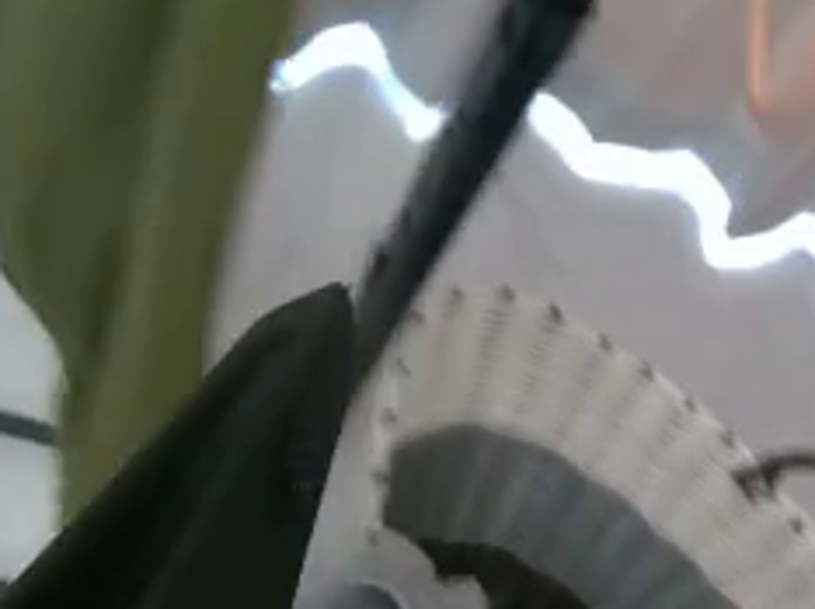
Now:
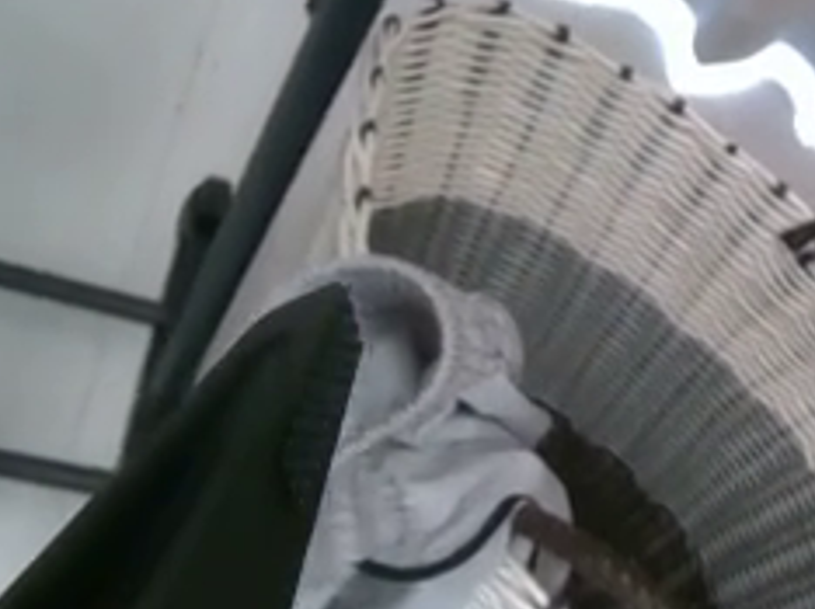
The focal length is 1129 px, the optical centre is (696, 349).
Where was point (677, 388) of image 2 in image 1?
[659, 578]
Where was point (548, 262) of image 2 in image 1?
[553, 474]
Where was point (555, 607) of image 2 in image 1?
out of view
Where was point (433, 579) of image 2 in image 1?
out of view
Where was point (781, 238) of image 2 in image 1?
[732, 476]
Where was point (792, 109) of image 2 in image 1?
out of view
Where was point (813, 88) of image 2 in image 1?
out of view
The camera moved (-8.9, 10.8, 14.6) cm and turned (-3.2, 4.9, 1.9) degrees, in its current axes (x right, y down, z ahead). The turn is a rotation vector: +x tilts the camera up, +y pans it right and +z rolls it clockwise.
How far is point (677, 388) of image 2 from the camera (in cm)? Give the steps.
Match in image 1: (659, 578)
Lens distortion: small
Corrected for the turn = (659, 578) rotated by (3.2, -4.9, -1.9) degrees = (569, 517)
Disparity in y = 517 − 388 = 129 px
Pixels from centre = 517 − 349 = 168 px
Depth = (focal length × move down − pixels from centre × move ahead) / disparity = (1129 × 10.8 − 168 × 14.6) / 129 = (12193.2 − 2452.8) / 129 = 9740.4 / 129 = 75.5 cm
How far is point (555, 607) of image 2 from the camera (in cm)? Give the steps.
Match in image 1: out of view, so can't triangulate
Depth ≈ 42.6 cm
